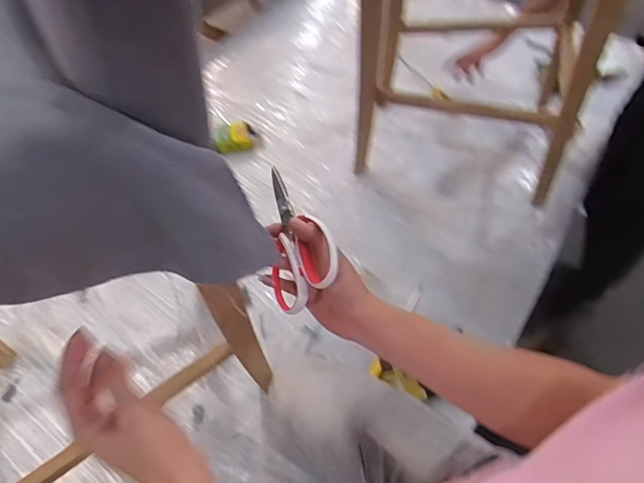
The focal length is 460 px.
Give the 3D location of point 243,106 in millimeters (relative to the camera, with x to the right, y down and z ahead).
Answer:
(-233, -397, 1340)

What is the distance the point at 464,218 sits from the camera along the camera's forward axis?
3.637 ft

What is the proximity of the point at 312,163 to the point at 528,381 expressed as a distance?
0.876 metres

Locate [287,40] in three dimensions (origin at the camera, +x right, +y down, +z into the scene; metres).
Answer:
(-0.128, -0.738, 1.677)

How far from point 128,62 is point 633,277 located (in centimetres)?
201.3

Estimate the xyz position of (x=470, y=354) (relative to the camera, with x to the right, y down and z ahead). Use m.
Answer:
(0.142, 0.109, 0.447)

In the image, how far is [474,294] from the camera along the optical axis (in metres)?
1.028

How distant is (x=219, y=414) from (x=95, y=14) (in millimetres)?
742

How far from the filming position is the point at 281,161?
121.4 centimetres

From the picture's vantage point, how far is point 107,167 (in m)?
0.266

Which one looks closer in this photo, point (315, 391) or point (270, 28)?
point (315, 391)

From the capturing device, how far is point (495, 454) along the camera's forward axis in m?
0.575

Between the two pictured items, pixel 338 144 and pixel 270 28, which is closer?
pixel 338 144

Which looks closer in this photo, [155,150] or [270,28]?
[155,150]

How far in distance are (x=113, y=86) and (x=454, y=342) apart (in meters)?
0.369

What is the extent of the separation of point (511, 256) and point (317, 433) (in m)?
0.644

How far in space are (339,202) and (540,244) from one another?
1.557 feet

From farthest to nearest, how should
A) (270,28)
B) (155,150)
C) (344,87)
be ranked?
(270,28) → (344,87) → (155,150)

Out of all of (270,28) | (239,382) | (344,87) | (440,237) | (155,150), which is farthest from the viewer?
(270,28)

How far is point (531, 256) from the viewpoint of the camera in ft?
3.526

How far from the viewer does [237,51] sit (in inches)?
57.31

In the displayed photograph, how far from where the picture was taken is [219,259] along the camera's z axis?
29.4cm

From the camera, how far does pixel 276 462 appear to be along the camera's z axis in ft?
2.600
